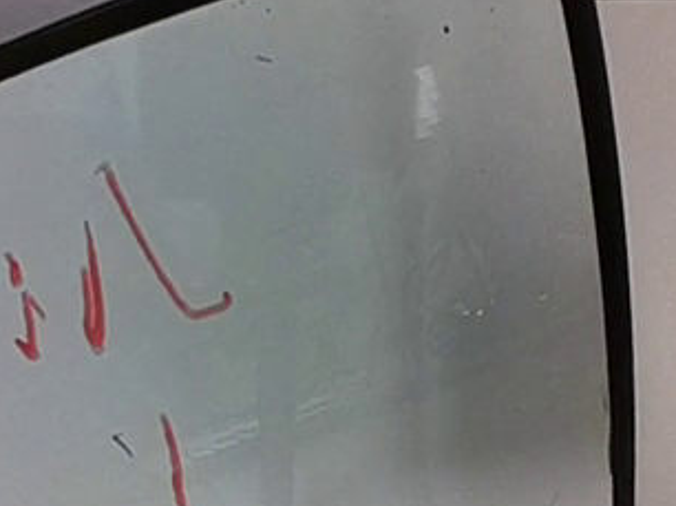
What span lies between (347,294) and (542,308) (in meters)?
0.038

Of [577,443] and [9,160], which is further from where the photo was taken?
[577,443]

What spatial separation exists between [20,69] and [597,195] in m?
0.102

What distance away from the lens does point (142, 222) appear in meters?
0.129

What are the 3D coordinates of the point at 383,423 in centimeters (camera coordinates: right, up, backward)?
(1.0, -3.5, -15.5)

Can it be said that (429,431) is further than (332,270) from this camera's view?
Yes

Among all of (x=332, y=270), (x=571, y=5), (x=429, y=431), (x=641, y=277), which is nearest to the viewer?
(x=571, y=5)

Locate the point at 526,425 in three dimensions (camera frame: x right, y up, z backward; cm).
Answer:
(4.1, -3.7, -15.9)

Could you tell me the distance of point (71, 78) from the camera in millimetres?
115

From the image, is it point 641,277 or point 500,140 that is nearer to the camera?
point 500,140

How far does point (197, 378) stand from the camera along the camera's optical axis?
147mm

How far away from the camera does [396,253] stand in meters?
0.136

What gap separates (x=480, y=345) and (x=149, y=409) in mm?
68

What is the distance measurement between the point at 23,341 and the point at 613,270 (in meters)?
0.116

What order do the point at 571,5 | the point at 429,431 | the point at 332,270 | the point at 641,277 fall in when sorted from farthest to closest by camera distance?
the point at 641,277 → the point at 429,431 → the point at 332,270 → the point at 571,5

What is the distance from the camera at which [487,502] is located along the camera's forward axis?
16.9 centimetres

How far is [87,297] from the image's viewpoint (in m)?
0.136

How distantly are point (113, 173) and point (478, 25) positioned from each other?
0.213 feet

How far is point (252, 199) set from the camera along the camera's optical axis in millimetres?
129

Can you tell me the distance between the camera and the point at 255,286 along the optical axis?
138 mm

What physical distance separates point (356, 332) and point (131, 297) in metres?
0.043

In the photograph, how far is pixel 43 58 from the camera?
11.3cm

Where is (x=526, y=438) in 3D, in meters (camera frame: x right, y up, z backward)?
(0.042, -0.040, -0.160)
